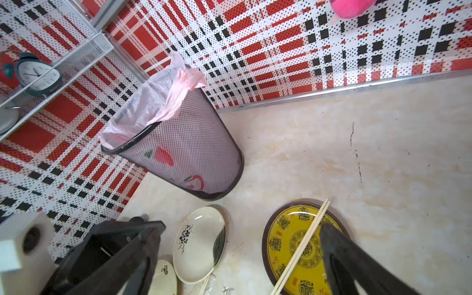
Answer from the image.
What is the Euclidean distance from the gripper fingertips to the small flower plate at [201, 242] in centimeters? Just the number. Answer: 36.7
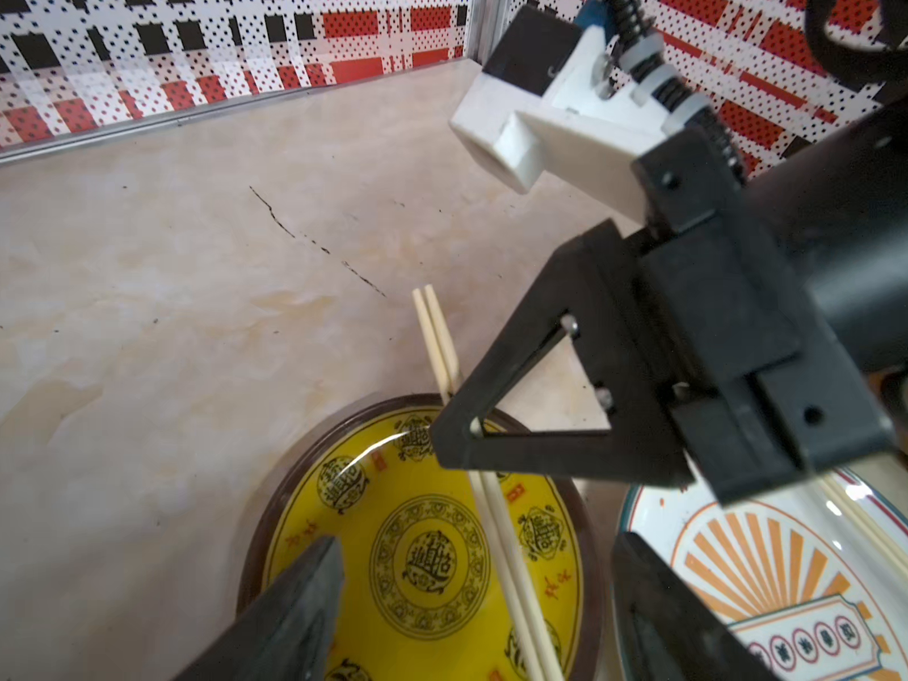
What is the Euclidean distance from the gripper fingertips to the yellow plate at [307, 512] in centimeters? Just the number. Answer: 11.1
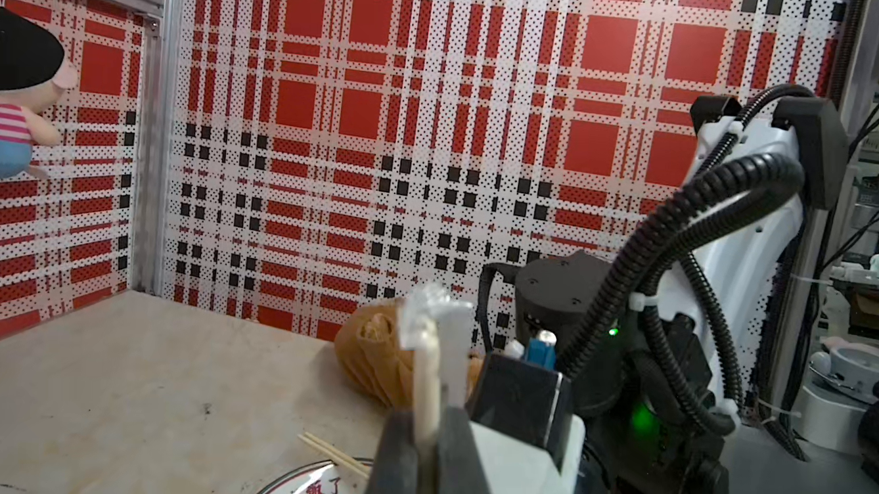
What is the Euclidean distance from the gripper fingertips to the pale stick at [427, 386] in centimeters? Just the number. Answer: 2.0
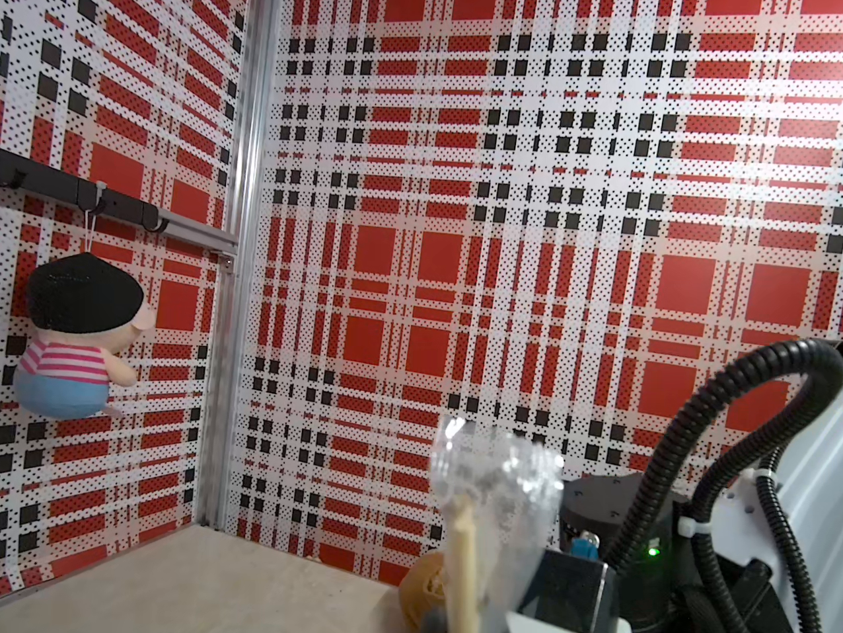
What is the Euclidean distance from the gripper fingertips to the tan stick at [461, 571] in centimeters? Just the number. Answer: 3.3
